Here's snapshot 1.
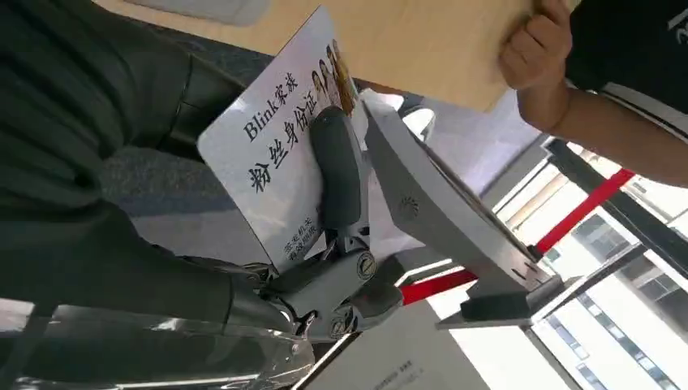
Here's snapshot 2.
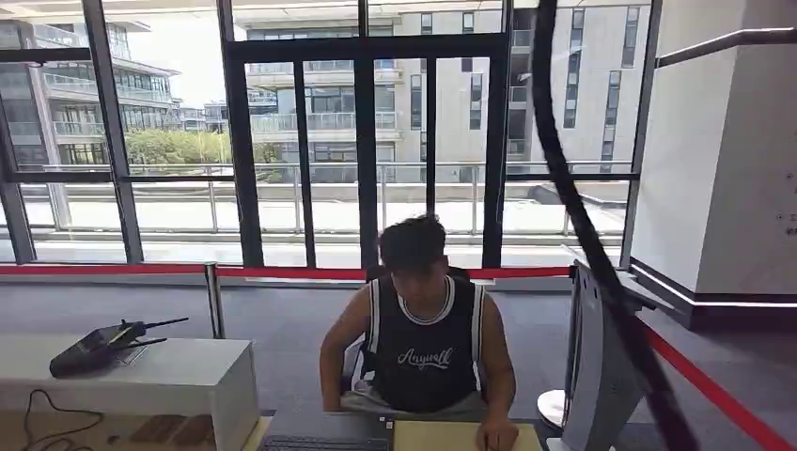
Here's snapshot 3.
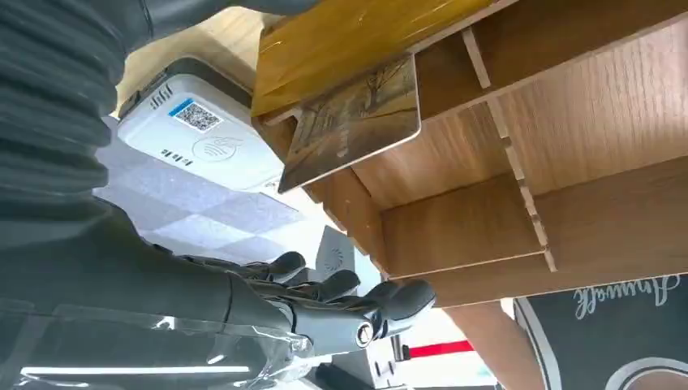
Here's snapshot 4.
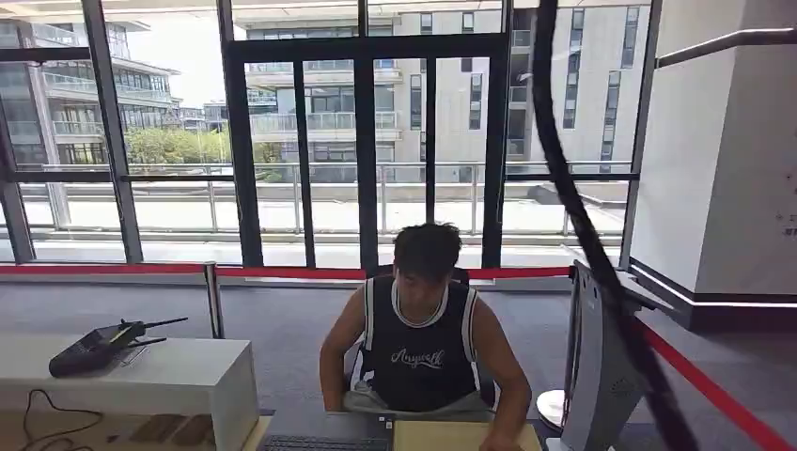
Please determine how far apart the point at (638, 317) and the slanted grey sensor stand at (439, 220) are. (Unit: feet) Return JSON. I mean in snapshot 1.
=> {"result_ft": 7.9}
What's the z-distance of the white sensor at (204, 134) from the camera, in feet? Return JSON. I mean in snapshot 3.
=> {"result_ft": 0.8}
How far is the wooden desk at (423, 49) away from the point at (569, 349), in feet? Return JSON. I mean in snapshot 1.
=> {"result_ft": 11.0}
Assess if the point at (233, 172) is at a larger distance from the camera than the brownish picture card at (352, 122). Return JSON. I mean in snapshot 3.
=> {"result": true}
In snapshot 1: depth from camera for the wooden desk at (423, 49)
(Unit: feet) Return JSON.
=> {"result_ft": 1.3}
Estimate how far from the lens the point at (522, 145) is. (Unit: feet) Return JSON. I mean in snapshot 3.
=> {"result_ft": 0.7}
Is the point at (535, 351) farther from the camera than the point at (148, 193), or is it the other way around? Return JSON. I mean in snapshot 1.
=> {"result": "point at (535, 351)"}
